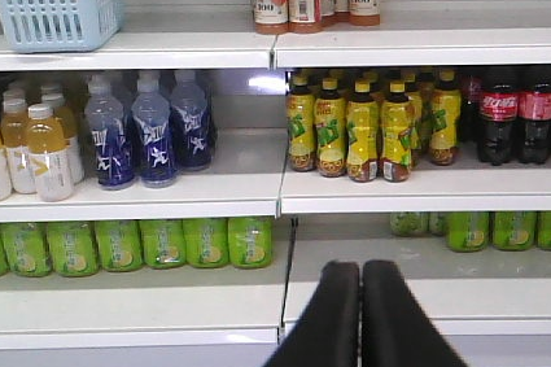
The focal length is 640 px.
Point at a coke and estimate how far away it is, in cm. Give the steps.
Pixel: (498, 103)
Opposite edges: (480, 113), (515, 117)
Span in pixels = √((515 - 480)² + (117 - 113)²) = 35 px
Real span ≈ 7.2 cm
Depth = focal length · real span / span in pixels = 640 · 7.2 / 35 = 131.7 cm
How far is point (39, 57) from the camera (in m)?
1.113
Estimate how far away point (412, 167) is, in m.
1.361
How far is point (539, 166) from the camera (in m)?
1.361
